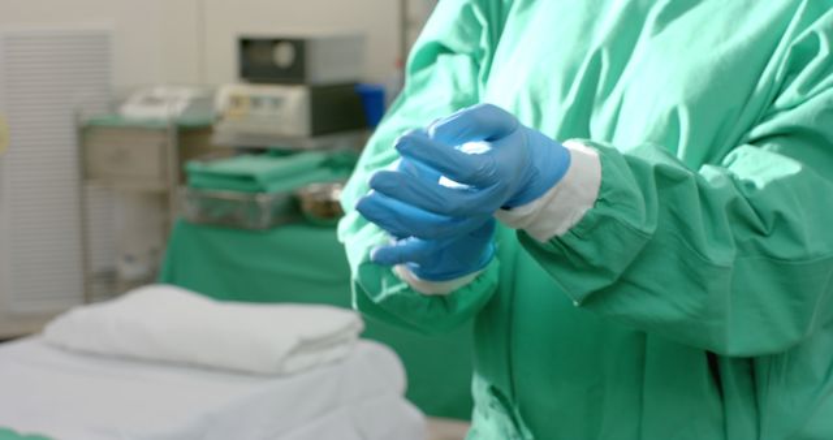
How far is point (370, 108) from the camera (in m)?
3.896
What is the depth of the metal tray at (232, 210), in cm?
340.8
